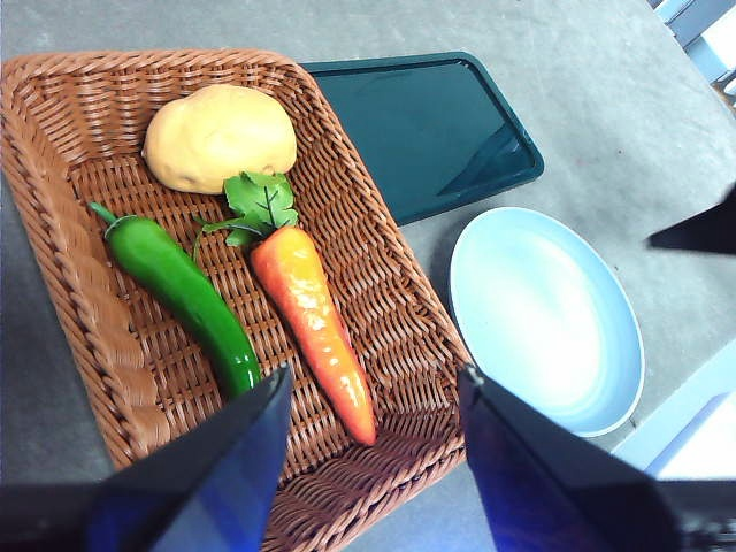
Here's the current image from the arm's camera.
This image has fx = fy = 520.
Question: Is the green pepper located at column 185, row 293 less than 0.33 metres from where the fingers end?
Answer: Yes

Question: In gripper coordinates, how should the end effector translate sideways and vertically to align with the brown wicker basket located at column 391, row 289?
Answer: 0.010 metres right, then 0.053 metres down

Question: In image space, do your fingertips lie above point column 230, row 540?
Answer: Yes

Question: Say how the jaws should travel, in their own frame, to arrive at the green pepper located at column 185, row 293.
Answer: 0.103 metres left, then 0.036 metres down, then 0.146 metres forward

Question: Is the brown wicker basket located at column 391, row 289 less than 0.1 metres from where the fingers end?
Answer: No

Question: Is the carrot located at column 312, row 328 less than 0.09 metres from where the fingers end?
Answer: No

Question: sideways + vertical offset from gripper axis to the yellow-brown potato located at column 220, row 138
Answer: 0.090 metres left, then 0.041 metres up

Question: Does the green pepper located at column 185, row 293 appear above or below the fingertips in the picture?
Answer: Above

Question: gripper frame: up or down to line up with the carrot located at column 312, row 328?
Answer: Down

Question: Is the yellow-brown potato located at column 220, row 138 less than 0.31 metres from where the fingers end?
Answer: Yes

